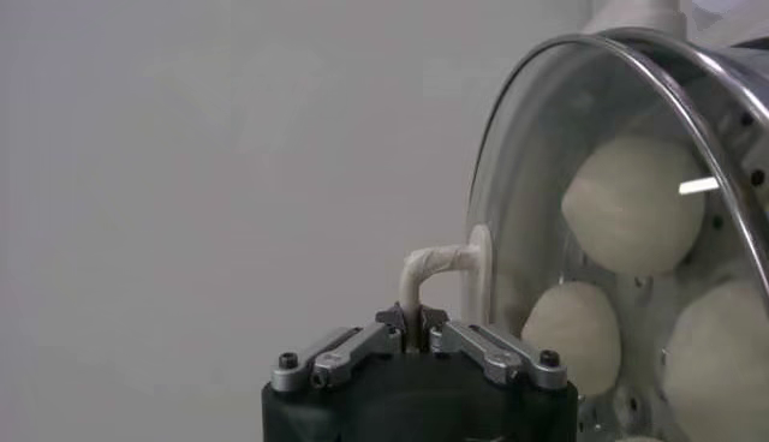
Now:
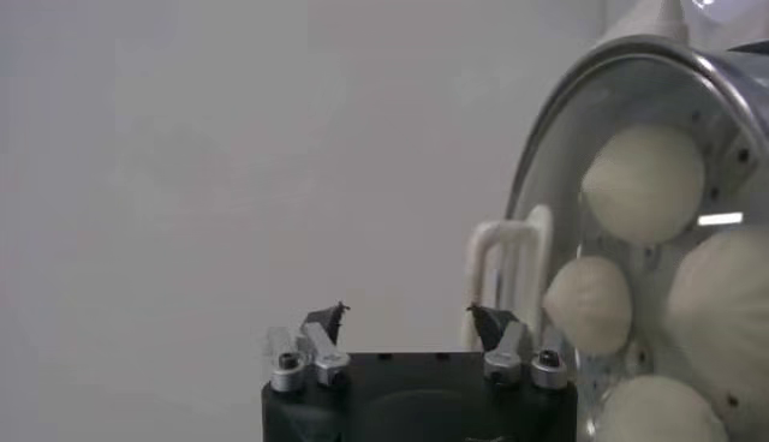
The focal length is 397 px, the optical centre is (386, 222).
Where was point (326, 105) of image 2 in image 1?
[288, 110]
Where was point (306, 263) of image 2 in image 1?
[271, 284]
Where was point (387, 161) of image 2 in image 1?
[356, 170]
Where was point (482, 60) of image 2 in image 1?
[456, 57]
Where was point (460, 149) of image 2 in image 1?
[435, 154]
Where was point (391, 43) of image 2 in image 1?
[357, 42]
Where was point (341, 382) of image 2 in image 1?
on the gripper
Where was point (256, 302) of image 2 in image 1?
[217, 329]
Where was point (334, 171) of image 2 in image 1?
[299, 182]
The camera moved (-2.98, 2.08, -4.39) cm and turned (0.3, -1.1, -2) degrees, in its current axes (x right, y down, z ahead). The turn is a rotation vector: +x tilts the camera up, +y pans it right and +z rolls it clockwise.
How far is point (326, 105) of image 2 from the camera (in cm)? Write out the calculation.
Same point in image 1: (288, 110)
Lens distortion: small
Corrected for the turn = (288, 110) rotated by (-0.3, 1.1, 2) degrees = (300, 110)
Disparity in x = 300 - 326 = -26 px
Pixels from centre = 300 - 386 = -86 px
Depth = (focal length × move right - pixels from centre × move ahead) / disparity = (397 × (-2.98) - (-86) × (-4.39)) / (-26) = (-1183.06 - 377.54) / (-26) = -1560.6 / (-26) = 60.0 cm
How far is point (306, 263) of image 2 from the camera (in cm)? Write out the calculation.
Same point in image 1: (271, 284)
Lens distortion: small
Corrected for the turn = (271, 284) rotated by (-0.3, 1.1, 2) degrees = (277, 282)
Disparity in x = 277 - 306 = -29 px
Pixels from centre = 277 - 386 = -109 px
Depth = (focal length × move right - pixels from centre × move ahead) / disparity = (397 × (-2.98) - (-109) × (-4.39)) / (-29) = (-1183.06 - 478.51) / (-29) = -1661.57 / (-29) = 57.3 cm
